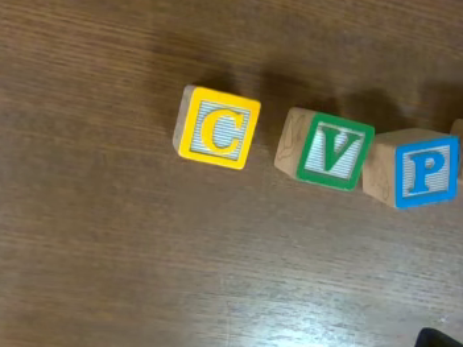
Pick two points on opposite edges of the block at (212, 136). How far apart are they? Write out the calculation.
True span ≈ 2.9 cm
Edge pixels: (207, 162), (223, 92)
Apparent span = √((223 - 207)² + (162 - 92)²) = 72 px
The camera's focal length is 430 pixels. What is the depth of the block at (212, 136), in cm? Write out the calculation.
Distance from the camera = focal length × true span / apparent span = 430 × 2.9 / 72 = 17.3 cm
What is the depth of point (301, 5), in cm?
19.7
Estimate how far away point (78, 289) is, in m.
0.230
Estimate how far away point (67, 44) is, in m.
0.193
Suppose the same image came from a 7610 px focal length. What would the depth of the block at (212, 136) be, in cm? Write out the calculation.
Distance from the camera = focal length × true span / apparent span = 7610 × 2.9 / 72 = 306.5 cm
